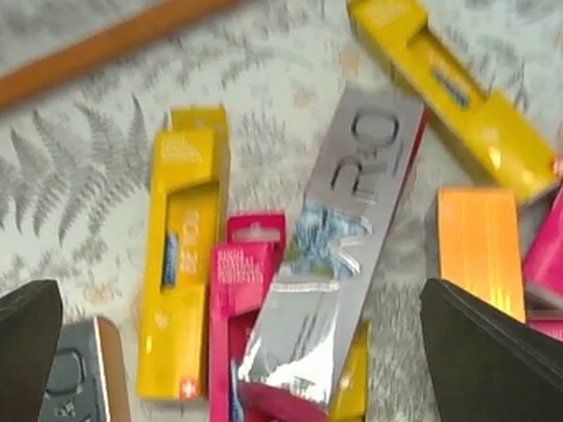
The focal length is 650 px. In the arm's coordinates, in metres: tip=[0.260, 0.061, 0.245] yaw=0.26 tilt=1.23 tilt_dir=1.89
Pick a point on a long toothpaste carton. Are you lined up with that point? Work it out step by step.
Long toothpaste carton: pixel (307, 320)
Spot straight below the gripper: (293, 372)
Offset right in the picture: about 0.006 m
Offset up in the picture: about 0.024 m
Picture right, in the arm's axes = (cos(yaw), sin(yaw)) = (cos(0.26), sin(0.26)) = (0.966, 0.257)
Picture up, in the arm's axes = (-sin(yaw), cos(yaw)) = (-0.257, 0.966)
Move = offset right * picture right + offset up * picture up = 0.006 * (0.966, 0.257) + 0.024 * (-0.257, 0.966) = (0.000, 0.025) m
New position = tip + move = (0.260, 0.061) + (0.000, 0.025) = (0.260, 0.086) m
Distance to move = sqrt(0.000^2 + 0.025^2) = 0.025 m
Lined up (within 0.02 m)? 0.025 >= 0.02, so no
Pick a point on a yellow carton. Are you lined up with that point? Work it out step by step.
Yellow carton: pixel (190, 154)
Spot straight below the gripper: (293, 372)
Offset right in the picture: about -0.062 m
Offset up in the picture: about 0.132 m
Picture right, in the arm's axes = (cos(yaw), sin(yaw)) = (cos(0.26), sin(0.26)) = (0.966, 0.257)
Picture up, in the arm's axes = (-sin(yaw), cos(yaw)) = (-0.257, 0.966)
Move = offset right * picture right + offset up * picture up = -0.062 * (0.966, 0.257) + 0.132 * (-0.257, 0.966) = (-0.094, 0.112) m
New position = tip + move = (0.260, 0.061) + (-0.094, 0.112) = (0.166, 0.173) m
Distance to move = sqrt((-0.094)^2 + 0.112^2) = 0.146 m
Lined up (within 0.02 m)? 0.146 >= 0.02, so no
